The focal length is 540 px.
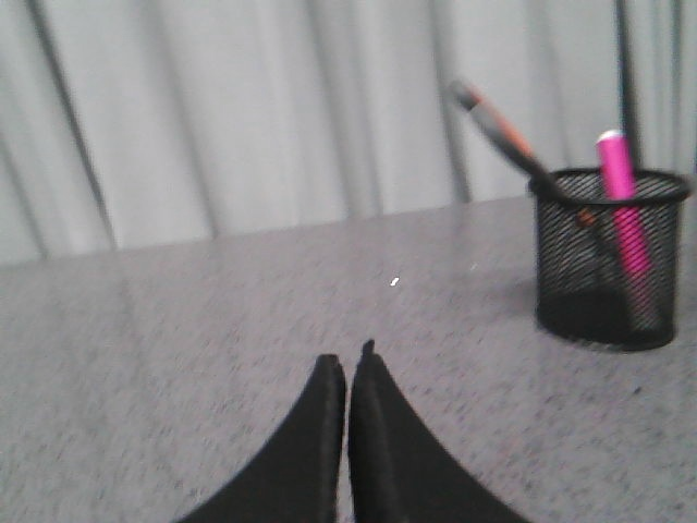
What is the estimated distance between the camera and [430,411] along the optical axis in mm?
283

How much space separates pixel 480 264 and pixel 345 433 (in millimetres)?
373

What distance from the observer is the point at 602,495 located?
8.72 inches

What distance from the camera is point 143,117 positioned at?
1.837 feet

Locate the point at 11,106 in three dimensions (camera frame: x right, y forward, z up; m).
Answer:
(-0.331, 0.531, 0.131)

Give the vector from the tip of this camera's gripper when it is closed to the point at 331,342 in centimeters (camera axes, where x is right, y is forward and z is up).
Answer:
(-1.1, 24.5, -3.6)

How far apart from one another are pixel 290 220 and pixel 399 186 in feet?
0.44

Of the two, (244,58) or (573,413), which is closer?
(573,413)

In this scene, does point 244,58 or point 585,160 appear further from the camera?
point 585,160

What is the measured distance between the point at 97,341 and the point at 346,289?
0.627 ft

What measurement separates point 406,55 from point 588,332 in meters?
0.38

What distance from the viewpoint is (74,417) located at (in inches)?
12.08

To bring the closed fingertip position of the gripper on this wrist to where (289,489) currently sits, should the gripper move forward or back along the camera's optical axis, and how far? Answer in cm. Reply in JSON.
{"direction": "back", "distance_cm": 5.0}

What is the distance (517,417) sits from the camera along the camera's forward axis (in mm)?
272

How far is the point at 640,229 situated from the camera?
29.4 cm

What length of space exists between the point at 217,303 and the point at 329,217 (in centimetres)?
21.9

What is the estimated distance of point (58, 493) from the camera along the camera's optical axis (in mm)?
250

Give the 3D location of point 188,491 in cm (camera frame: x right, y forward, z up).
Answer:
(-7.2, 24.4, -11.3)

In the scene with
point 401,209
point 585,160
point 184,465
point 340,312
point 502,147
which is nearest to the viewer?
point 184,465

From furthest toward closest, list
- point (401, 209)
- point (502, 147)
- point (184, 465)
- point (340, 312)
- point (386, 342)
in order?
1. point (401, 209)
2. point (340, 312)
3. point (386, 342)
4. point (502, 147)
5. point (184, 465)

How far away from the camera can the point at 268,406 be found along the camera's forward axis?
0.30 metres

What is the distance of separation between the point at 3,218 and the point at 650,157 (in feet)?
2.53

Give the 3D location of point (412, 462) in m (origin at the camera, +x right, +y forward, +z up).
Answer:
(0.009, 0.074, -0.030)

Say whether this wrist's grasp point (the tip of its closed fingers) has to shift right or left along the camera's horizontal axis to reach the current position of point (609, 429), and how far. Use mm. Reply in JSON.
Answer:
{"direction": "right", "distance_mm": 124}

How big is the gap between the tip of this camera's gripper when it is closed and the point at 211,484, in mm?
165

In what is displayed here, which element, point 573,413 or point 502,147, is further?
point 502,147

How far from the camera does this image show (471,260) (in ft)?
1.57
